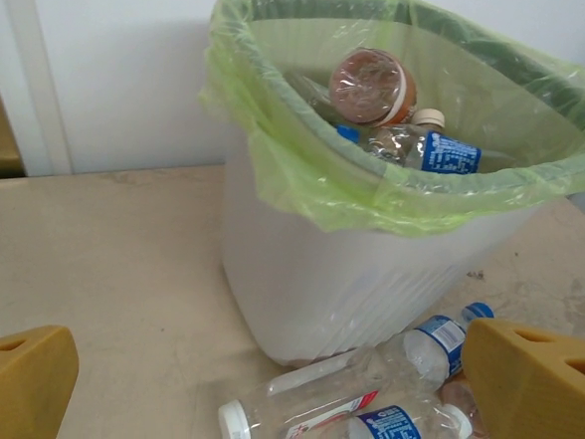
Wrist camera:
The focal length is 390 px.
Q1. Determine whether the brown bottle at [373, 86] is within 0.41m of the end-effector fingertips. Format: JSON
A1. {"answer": true}

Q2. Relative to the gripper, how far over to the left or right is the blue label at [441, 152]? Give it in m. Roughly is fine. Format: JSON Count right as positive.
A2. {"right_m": 0.14}

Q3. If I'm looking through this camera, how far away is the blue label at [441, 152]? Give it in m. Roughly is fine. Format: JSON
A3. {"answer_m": 0.30}

